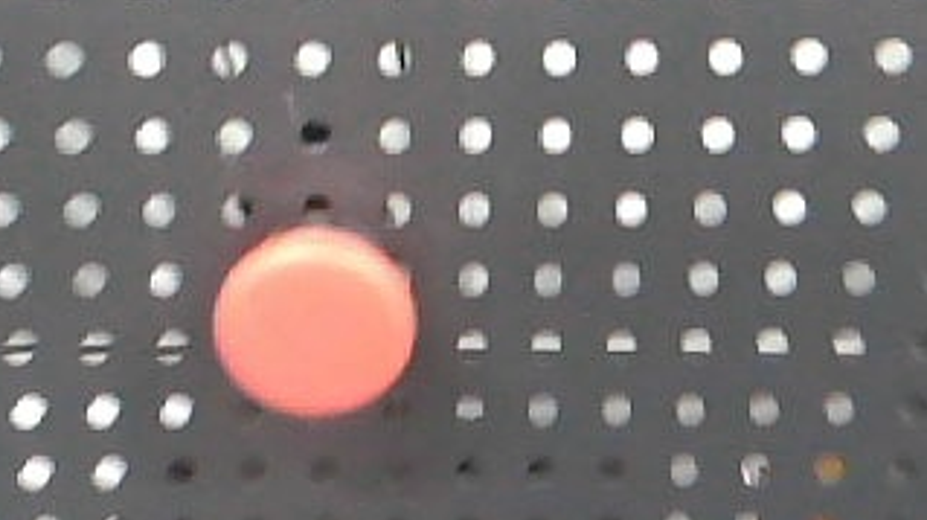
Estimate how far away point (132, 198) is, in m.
0.287
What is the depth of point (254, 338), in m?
0.276
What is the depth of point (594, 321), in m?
0.299
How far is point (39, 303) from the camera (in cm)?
29.7
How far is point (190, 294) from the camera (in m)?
0.298
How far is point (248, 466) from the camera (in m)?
0.317
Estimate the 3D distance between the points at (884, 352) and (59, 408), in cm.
17.7
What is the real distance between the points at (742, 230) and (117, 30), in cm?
13.0
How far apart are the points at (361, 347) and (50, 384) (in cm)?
7.4
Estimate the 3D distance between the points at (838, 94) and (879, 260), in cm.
3.8
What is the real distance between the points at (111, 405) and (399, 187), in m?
0.080
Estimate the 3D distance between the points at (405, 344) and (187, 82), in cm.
6.6
